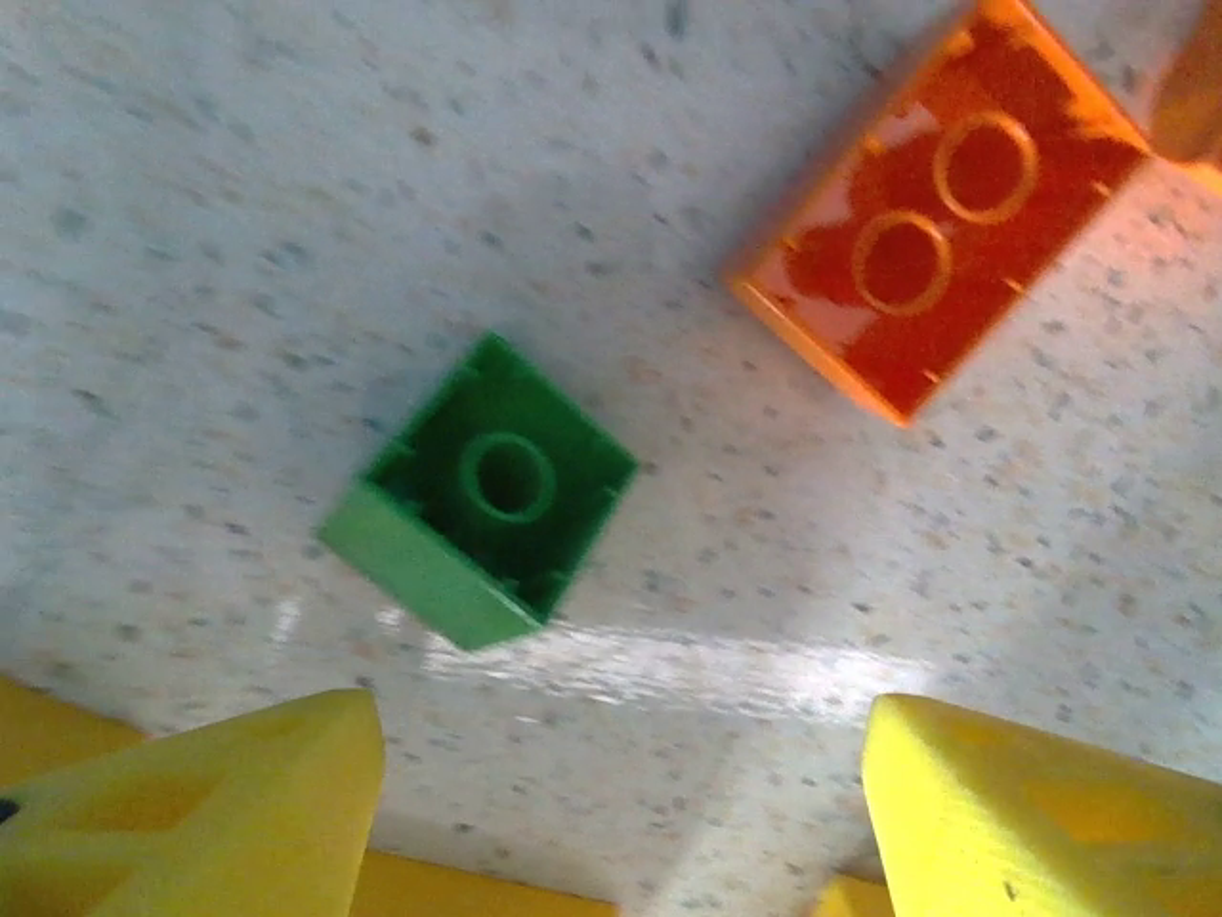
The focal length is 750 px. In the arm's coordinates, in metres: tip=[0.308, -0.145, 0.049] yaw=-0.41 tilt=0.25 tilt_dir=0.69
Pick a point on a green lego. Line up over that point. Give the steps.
Green lego: at (472, 520)
Going straight down, the gripper lands at: (596, 596)
Offset right in the image: about -0.019 m
Offset up in the image: about 0.020 m
Image right, in the arm's axes = (cos(yaw), sin(yaw)) = (cos(-0.41), sin(-0.41)) = (0.917, -0.399)
Image up, in the arm's axes = (-sin(yaw), cos(yaw)) = (0.399, 0.917)
Move = offset right * image right + offset up * image up = -0.019 * (0.917, -0.399) + 0.020 * (0.399, 0.917) = (-0.009, 0.026) m
Goal = tip + move = (0.308, -0.145) + (-0.009, 0.026) = (0.299, -0.119) m
Length of the move = sqrt((-0.009)^2 + 0.026^2) = 0.028 m
Lined up already (within 0.02 m)? 0.028 >= 0.02, so no
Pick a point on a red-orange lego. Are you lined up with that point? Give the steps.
Red-orange lego: at (909, 239)
Going straight down, the gripper lands at: (596, 596)
Offset right in the image: about 0.042 m
Offset up in the image: about 0.060 m
Image right, in the arm's axes = (cos(yaw), sin(yaw)) = (cos(-0.41), sin(-0.41)) = (0.917, -0.399)
Image up, in the arm's axes = (-sin(yaw), cos(yaw)) = (0.399, 0.917)
Move = offset right * image right + offset up * image up = 0.042 * (0.917, -0.399) + 0.060 * (0.399, 0.917) = (0.062, 0.038) m
Goal = tip + move = (0.308, -0.145) + (0.062, 0.038) = (0.370, -0.107) m
Length of the move = sqrt(0.062^2 + 0.038^2) = 0.073 m
Lined up (within 0.02 m)? 0.073 >= 0.02, so no
